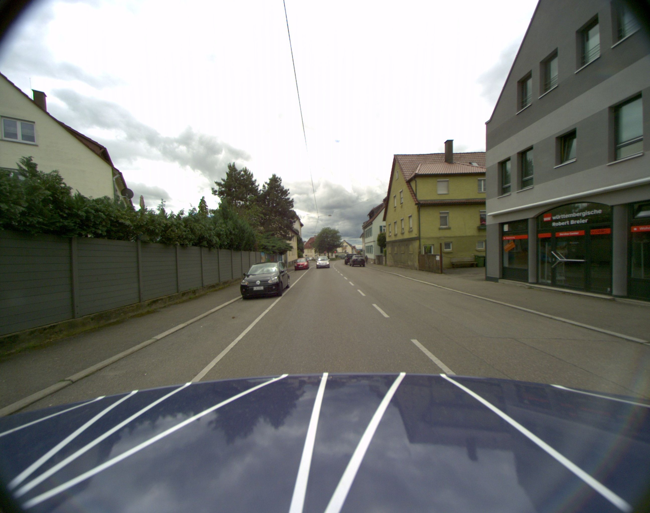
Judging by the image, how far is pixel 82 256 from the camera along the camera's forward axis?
5219 millimetres

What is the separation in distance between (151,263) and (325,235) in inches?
2490

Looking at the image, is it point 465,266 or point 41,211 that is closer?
point 41,211

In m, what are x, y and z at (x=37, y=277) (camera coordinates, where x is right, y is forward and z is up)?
(-5.55, 4.40, -0.35)

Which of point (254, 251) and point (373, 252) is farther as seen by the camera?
point (373, 252)

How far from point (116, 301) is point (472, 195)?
2390 centimetres

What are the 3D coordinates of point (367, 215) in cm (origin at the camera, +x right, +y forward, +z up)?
(798, 4382, 834)

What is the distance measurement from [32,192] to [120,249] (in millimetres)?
2187

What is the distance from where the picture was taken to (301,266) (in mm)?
28454

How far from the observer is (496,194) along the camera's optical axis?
36.1 feet

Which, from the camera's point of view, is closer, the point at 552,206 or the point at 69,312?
the point at 69,312

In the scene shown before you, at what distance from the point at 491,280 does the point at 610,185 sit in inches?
229

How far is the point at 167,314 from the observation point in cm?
716

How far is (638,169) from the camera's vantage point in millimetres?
6088

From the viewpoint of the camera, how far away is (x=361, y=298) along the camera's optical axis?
28.3ft

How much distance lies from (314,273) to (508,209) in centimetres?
1497

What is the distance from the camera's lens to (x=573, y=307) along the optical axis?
6.80m

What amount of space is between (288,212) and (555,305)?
84.1 feet

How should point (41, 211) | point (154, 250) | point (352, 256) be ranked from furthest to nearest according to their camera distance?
point (352, 256) > point (154, 250) > point (41, 211)

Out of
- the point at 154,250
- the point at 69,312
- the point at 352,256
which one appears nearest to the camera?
the point at 69,312

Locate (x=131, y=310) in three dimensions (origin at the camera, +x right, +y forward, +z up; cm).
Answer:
(-553, 648, -145)

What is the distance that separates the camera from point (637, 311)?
6.11 meters

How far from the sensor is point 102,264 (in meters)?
5.68
